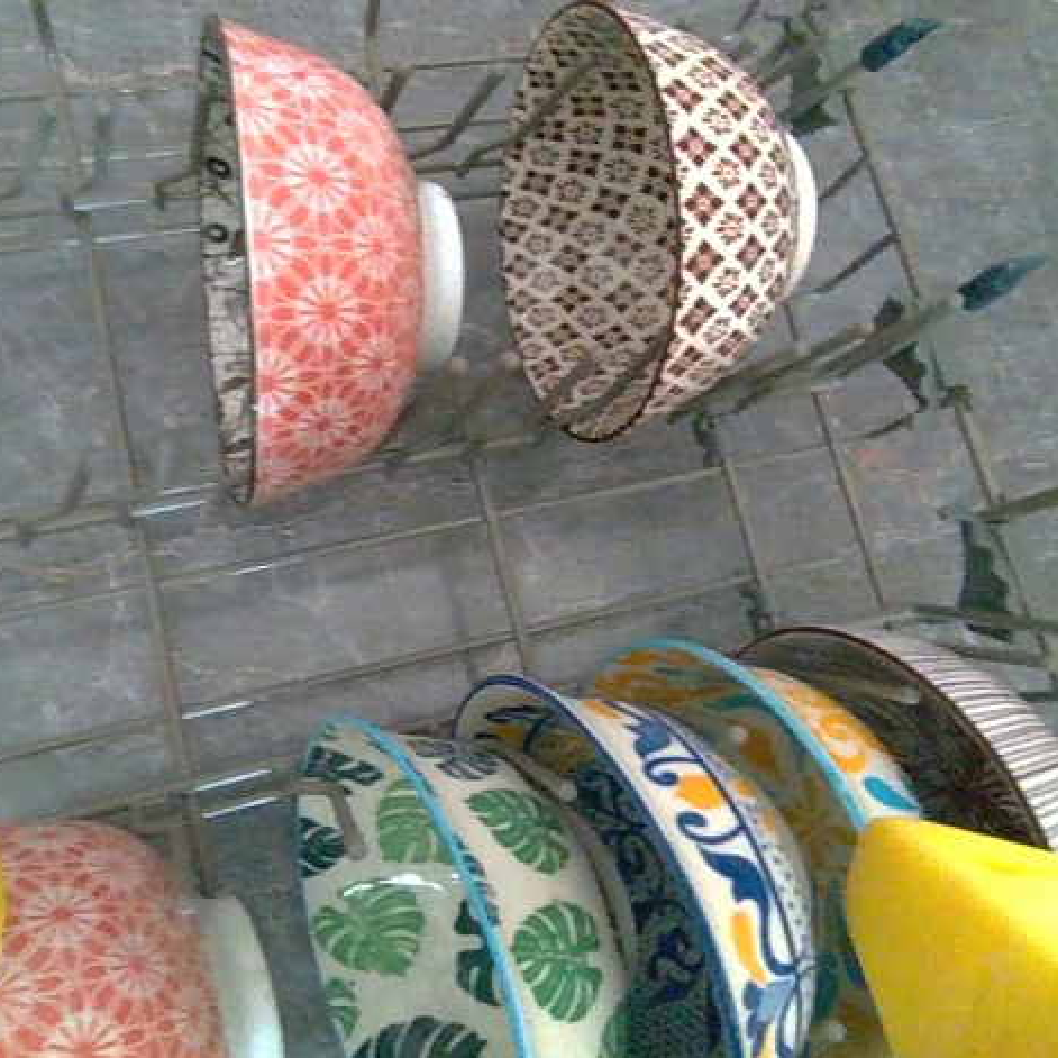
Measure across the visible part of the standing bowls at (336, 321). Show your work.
True size ≈ 9.1 cm
Edge pixels: (312, 54), (350, 466)
Size in pixels = √((350 − 312)² + (466 − 54)²) = 414 px
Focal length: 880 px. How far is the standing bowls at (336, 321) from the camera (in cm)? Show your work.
Distance from the camera = focal length × true size ÷ size in pixels = 880 × 9.1 ÷ 414 = 19.3 cm
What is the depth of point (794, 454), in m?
0.35
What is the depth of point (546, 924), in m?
0.17
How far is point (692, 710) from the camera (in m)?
0.23
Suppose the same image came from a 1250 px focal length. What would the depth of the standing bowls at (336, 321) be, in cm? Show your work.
Distance from the camera = focal length × true size ÷ size in pixels = 1250 × 9.1 ÷ 414 = 27.5 cm
